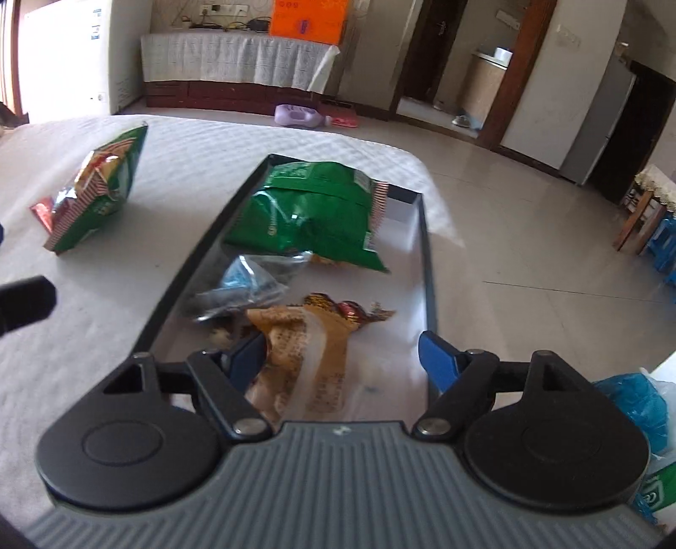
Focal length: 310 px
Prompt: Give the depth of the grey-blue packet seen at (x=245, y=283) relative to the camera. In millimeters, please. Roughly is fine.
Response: 187 millimeters.

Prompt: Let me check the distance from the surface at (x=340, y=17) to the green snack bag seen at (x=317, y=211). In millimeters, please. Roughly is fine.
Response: 1659 millimeters.

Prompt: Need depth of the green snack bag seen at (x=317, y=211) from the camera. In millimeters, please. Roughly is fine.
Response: 223 millimeters.

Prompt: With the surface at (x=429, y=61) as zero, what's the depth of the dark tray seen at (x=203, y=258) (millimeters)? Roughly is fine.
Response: -2660 millimeters.

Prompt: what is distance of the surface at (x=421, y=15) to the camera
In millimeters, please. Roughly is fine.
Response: 1587 millimeters.

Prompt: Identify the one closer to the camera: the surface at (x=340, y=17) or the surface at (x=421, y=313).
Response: The surface at (x=421, y=313).

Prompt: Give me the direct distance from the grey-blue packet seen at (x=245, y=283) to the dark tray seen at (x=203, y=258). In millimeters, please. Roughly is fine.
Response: 47 millimeters.

